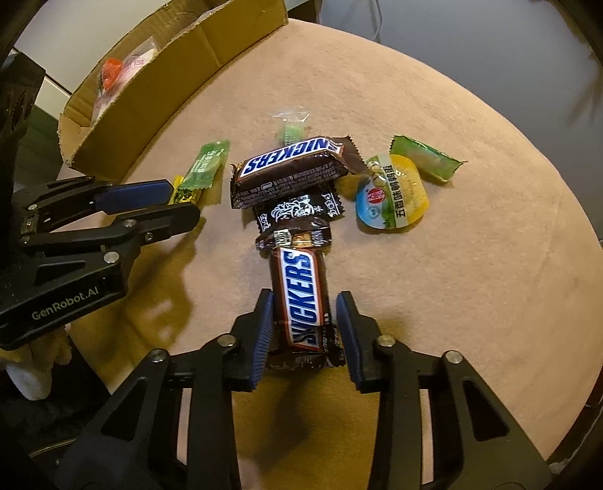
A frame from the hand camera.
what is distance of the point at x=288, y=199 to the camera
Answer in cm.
approx. 12.3 centimetres
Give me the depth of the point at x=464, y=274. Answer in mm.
approx. 113 millimetres
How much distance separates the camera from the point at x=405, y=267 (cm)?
approx. 11.9 centimetres
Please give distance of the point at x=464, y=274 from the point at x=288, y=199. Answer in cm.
approx. 11.3 centimetres
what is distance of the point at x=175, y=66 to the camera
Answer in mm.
approx. 121 millimetres
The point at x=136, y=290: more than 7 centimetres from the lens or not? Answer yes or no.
yes
